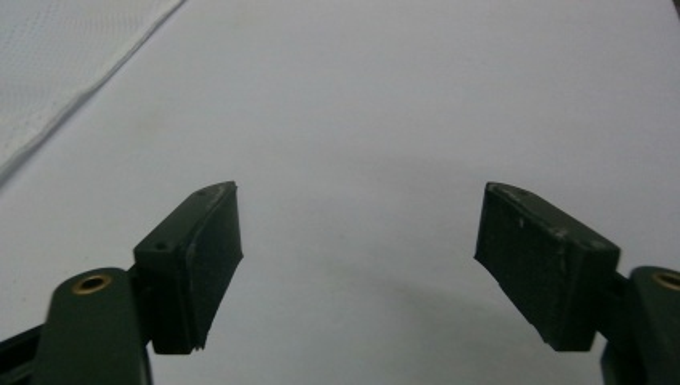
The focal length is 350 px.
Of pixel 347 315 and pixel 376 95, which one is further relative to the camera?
pixel 376 95

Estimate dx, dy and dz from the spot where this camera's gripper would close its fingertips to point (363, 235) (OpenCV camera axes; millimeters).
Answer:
(1, 12, 37)

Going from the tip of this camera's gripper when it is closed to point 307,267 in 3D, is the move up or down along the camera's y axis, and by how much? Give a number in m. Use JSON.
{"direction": "down", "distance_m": 0.025}

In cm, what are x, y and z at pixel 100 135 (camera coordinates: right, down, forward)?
(-15.1, -3.6, 21.8)

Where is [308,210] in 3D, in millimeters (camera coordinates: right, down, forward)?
(-14, 9, 161)

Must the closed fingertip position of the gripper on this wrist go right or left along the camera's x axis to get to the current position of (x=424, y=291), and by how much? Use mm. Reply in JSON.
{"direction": "right", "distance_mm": 23}

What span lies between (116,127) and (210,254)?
192 mm

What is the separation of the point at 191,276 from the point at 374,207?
10.1 cm

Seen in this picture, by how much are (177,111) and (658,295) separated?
0.237m

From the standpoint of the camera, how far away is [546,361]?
111 mm

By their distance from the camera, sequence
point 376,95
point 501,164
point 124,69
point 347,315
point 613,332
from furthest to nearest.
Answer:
point 124,69 → point 376,95 → point 501,164 → point 347,315 → point 613,332

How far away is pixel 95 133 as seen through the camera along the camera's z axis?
0.220m

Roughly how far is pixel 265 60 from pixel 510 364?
22.4 cm

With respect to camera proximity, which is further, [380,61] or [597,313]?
[380,61]

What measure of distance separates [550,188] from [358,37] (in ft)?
0.527

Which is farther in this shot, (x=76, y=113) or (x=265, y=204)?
(x=76, y=113)

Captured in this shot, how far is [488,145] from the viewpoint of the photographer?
0.167 m

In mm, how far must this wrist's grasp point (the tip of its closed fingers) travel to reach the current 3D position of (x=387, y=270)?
37

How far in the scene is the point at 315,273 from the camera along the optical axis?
0.468 ft

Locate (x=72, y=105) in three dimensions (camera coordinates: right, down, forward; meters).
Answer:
(-0.189, -0.062, 0.245)

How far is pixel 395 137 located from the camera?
18.0 centimetres

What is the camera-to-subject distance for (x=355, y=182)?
0.167 m

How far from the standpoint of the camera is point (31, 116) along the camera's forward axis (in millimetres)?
242

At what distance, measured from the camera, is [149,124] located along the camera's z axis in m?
0.217

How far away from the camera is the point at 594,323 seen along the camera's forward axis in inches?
2.84

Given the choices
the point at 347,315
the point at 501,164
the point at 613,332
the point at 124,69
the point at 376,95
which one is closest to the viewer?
the point at 613,332
